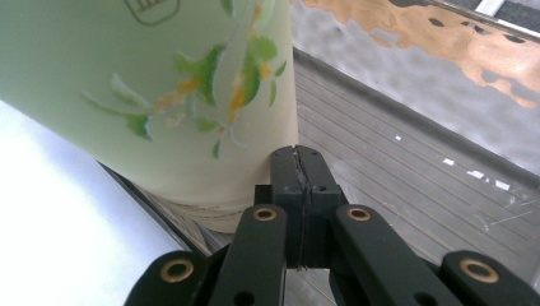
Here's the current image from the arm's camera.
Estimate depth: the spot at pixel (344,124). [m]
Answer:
Close to 0.189 metres.
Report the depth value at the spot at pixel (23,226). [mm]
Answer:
Approximately 182 millimetres.
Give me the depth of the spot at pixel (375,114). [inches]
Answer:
Looks like 7.5 inches.
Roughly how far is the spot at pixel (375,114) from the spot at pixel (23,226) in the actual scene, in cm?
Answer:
Roughly 24.7 centimetres in a straight line.
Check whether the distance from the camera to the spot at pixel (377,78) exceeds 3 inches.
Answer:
Yes.
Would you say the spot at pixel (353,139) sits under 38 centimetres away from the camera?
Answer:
Yes.
